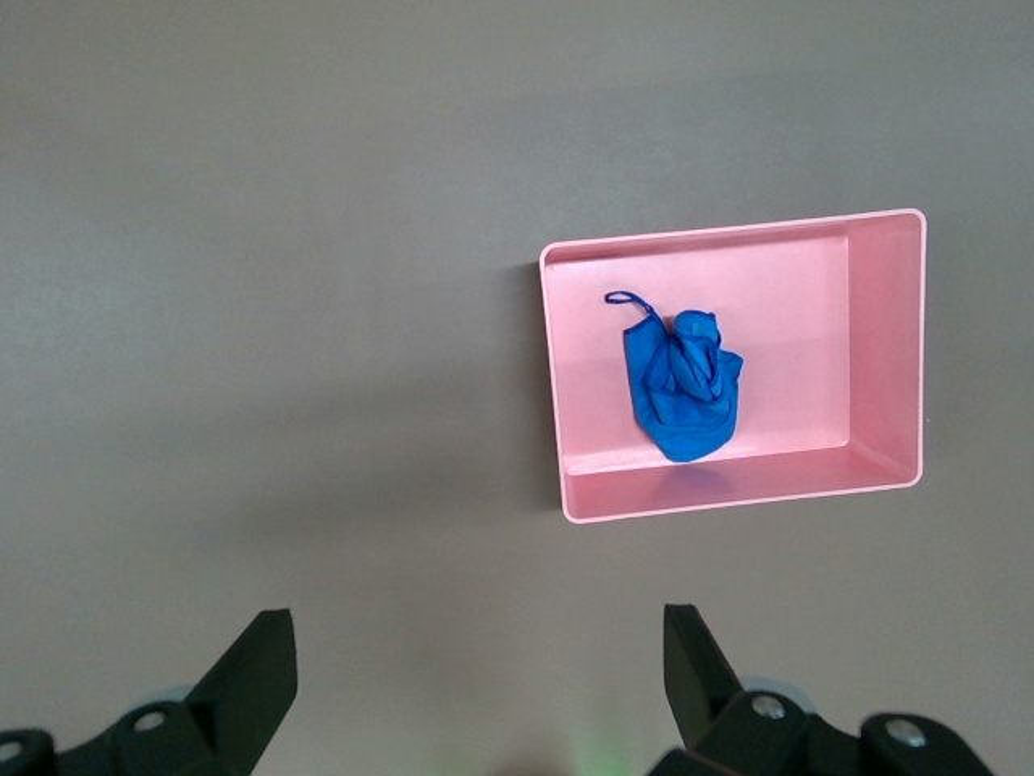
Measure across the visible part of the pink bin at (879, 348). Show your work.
Actual size ≈ 33.0 cm
Edge pixels: (552, 385), (923, 348)
Apparent size = √((923 - 552)² + (385 - 348)²) = 373 px
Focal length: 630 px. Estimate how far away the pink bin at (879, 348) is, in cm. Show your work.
Depth = focal length · actual size / apparent size = 630 · 33.0 / 373 = 55.7 cm
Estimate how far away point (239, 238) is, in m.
0.588
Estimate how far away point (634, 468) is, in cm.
64.0
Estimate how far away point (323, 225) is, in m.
0.588
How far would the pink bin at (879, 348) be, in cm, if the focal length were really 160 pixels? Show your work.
Depth = focal length · actual size / apparent size = 160 · 33.0 / 373 = 14.2 cm
